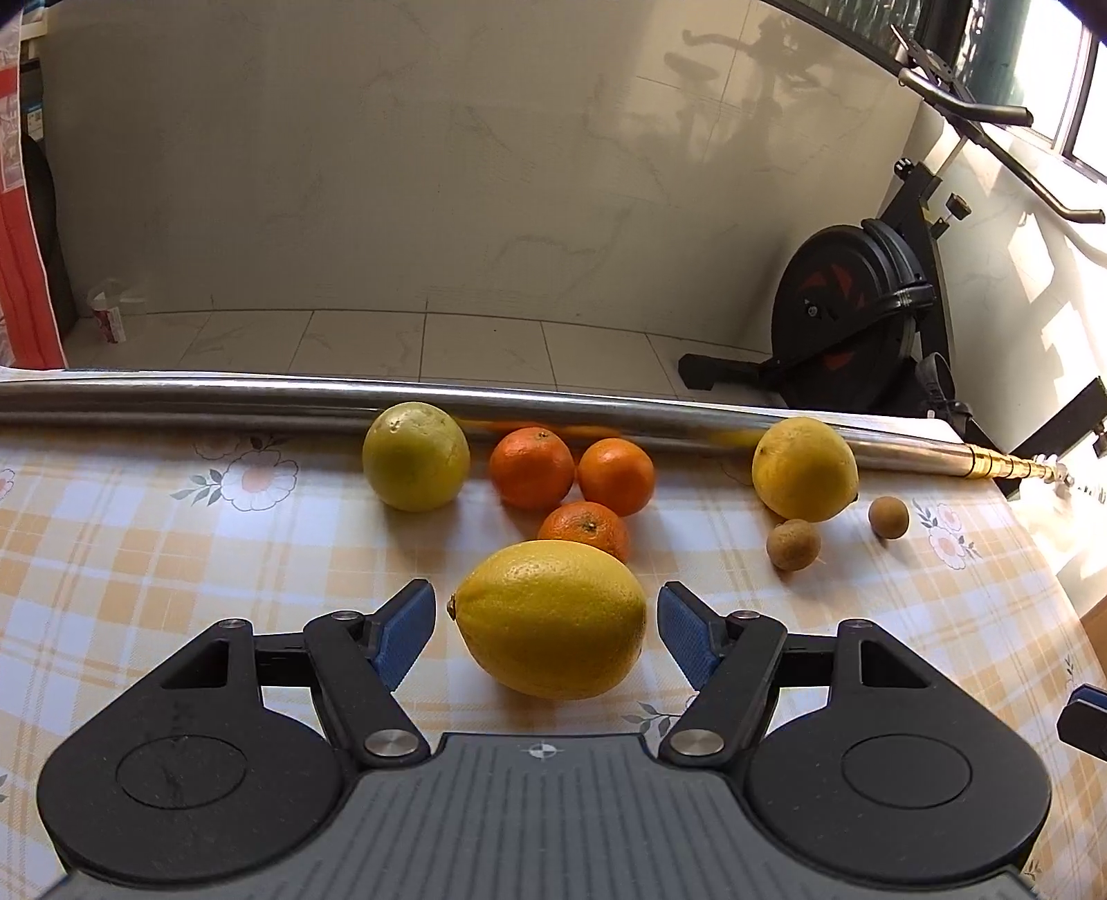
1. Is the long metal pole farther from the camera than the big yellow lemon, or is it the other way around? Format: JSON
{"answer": "long metal pole"}
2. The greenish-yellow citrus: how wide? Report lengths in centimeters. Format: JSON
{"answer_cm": 4.4}
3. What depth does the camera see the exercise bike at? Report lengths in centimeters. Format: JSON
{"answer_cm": 88.9}
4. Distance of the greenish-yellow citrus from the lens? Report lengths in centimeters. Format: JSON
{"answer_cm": 20.0}
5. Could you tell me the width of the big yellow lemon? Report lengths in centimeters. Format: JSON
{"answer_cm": 6.0}
